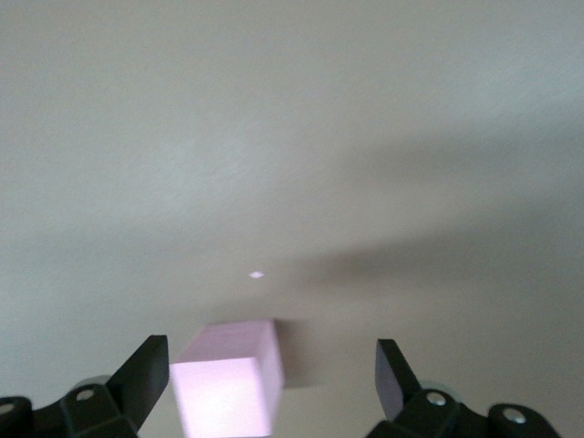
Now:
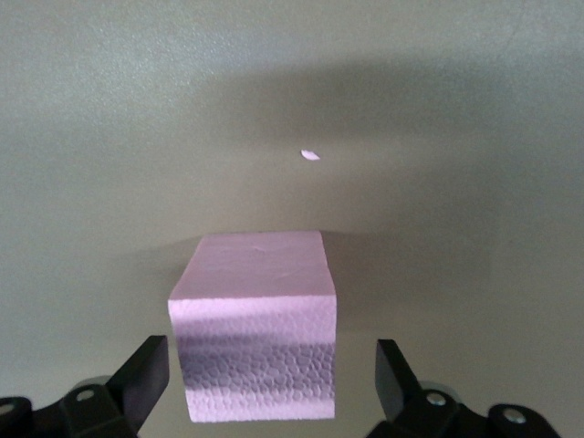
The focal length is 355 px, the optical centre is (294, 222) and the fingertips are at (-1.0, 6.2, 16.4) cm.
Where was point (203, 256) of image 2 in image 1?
[199, 339]
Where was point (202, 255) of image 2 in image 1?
[198, 338]
